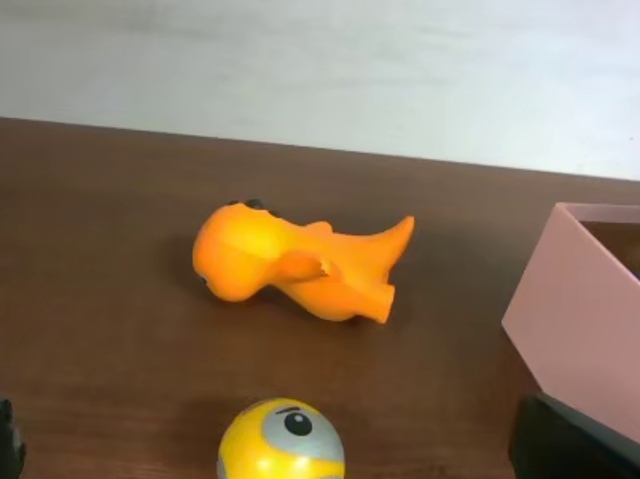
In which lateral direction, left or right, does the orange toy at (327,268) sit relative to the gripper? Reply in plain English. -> With the gripper as reference, the orange toy at (327,268) sits to the right.
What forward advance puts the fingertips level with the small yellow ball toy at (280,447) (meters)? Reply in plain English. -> Projected onto the approach axis, the distance from the fingertips to the small yellow ball toy at (280,447) comes to 0.08 m.
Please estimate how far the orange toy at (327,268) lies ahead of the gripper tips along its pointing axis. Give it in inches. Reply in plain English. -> In the pointing direction, the distance still to close between the jaws and the orange toy at (327,268) is 8 in.
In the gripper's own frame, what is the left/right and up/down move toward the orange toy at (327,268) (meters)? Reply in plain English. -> The sideways and vertical offset from the gripper's axis to the orange toy at (327,268) is 0.04 m right and 0.09 m down.
